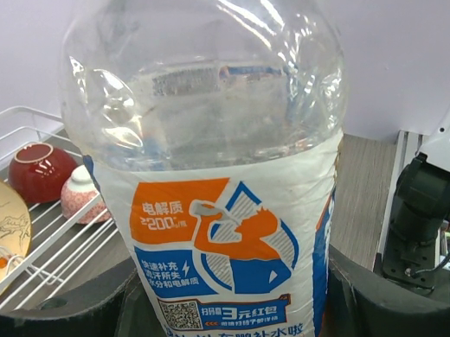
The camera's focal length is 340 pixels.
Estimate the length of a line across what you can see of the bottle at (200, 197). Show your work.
Actual size ~ 5.2 cm
Endpoints: (103, 197), (332, 197)
Size in pixels = 332 - 103 = 229 px
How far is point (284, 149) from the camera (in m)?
0.068
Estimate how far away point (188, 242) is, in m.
0.076
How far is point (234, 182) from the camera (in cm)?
6.8
